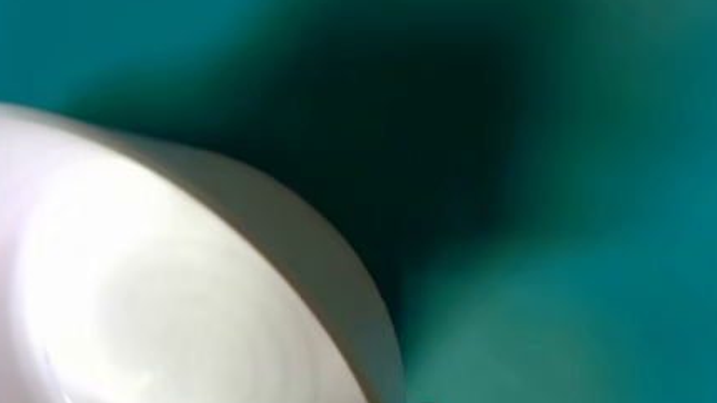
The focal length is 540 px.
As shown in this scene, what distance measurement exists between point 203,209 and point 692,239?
0.098 metres

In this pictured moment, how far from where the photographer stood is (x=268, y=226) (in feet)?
0.336

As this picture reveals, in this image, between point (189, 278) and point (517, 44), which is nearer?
point (517, 44)

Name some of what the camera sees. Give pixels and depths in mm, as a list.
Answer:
- bowl (159, 321): 124 mm

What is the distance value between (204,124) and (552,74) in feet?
0.238

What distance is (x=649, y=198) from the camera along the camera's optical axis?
3.97 inches

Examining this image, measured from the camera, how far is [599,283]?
108 millimetres

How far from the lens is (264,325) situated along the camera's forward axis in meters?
0.118

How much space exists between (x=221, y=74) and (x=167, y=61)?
0.48 inches

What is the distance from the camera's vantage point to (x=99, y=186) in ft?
0.377

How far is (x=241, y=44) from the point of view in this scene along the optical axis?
114 mm

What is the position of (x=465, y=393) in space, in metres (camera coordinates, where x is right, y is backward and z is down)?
(0.025, -0.123, 0.045)

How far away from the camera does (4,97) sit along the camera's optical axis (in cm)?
13.3

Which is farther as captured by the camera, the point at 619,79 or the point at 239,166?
the point at 239,166

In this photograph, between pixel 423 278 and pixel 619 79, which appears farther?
pixel 423 278

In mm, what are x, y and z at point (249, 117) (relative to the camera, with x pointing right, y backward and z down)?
(-23, -118, -17)

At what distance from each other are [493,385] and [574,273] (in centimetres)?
3.3

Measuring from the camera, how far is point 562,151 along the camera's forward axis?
10.3 centimetres
